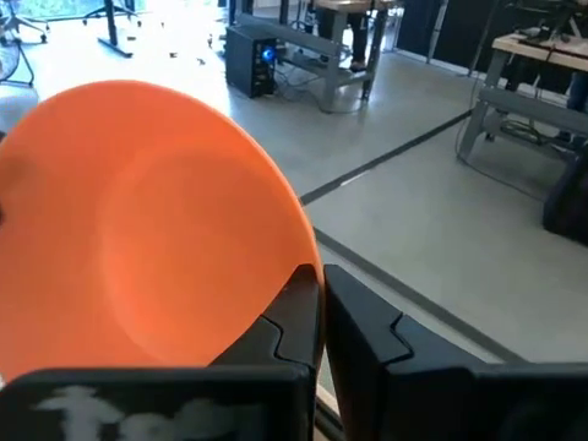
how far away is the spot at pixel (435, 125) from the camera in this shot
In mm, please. 3369 millimetres.
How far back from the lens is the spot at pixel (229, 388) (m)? 0.034 metres.
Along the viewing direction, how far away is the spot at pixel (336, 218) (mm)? 2187 millimetres.
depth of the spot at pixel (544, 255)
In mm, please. 2118 millimetres.
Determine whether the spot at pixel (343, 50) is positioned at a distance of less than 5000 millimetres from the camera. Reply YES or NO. YES.
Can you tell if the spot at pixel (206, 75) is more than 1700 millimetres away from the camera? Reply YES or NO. YES.
